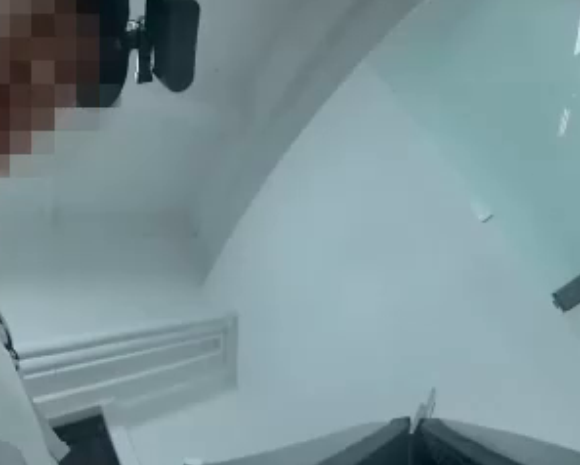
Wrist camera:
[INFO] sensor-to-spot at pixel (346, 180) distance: 1.4 m
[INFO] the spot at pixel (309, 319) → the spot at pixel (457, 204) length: 1.0 m
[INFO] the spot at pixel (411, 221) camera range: 1.1 m
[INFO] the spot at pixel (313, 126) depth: 1.7 m
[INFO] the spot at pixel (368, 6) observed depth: 1.7 m
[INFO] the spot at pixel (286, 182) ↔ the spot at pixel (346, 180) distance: 0.5 m
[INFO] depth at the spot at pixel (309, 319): 1.5 m
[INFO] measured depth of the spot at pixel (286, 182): 1.8 m
